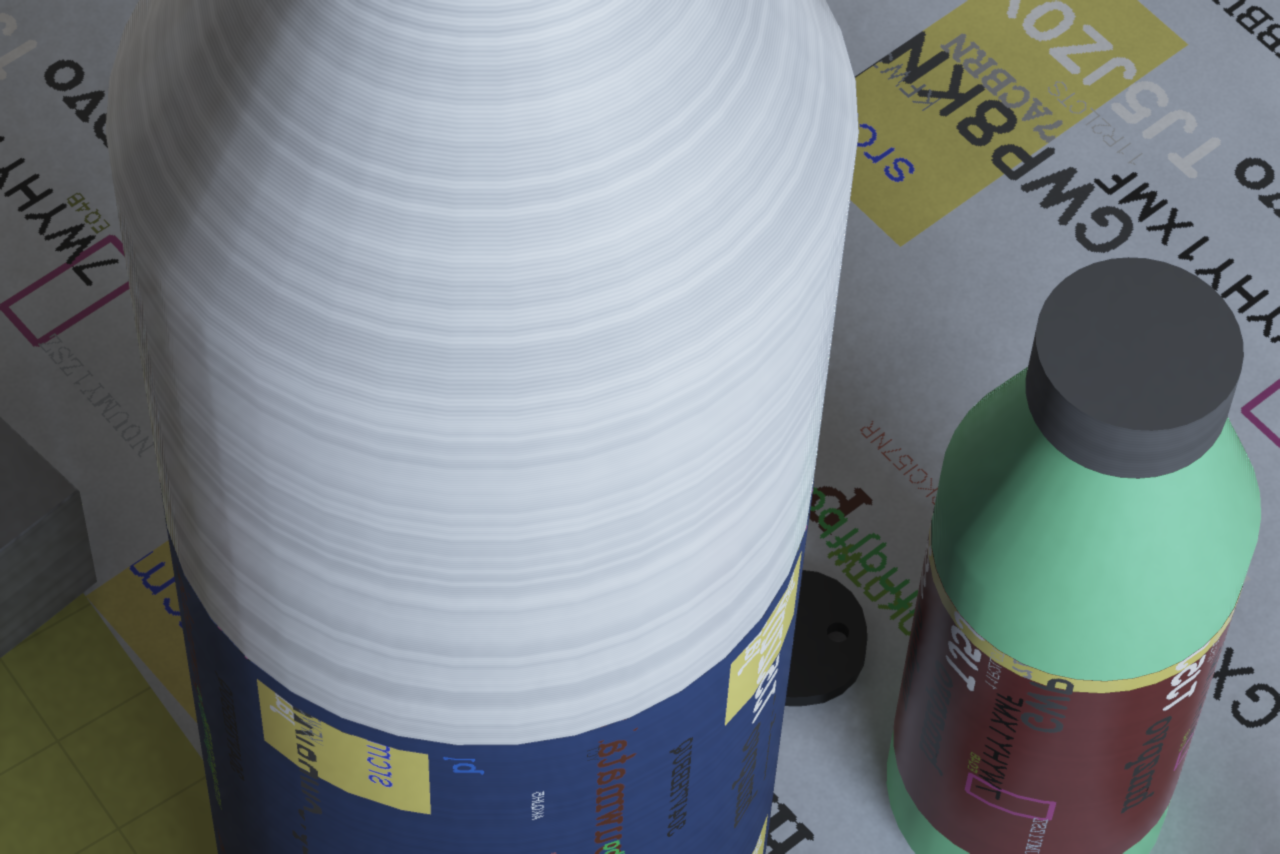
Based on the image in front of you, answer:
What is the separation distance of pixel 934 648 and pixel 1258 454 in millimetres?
124

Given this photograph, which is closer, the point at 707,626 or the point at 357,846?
the point at 707,626

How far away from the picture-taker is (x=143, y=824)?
63.7 cm

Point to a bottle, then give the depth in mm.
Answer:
(1078, 576), 547 mm

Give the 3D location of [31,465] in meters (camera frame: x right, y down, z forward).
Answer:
(-0.105, 0.007, 0.638)

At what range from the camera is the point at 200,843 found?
0.635 metres

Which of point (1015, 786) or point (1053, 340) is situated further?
point (1015, 786)

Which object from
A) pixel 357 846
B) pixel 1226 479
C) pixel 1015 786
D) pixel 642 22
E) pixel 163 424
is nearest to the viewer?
pixel 642 22

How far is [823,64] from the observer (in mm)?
425

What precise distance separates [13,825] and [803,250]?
26.7 centimetres

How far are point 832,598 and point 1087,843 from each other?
7.4cm

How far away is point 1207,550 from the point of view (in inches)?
21.63

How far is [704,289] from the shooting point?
0.409 meters

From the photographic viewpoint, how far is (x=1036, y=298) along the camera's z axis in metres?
0.703

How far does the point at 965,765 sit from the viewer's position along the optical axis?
60.1 centimetres

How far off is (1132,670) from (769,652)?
0.280ft

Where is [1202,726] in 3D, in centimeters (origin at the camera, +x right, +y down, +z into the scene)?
(10.0, 5.3, 65.4)

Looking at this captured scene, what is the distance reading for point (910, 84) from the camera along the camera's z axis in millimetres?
729
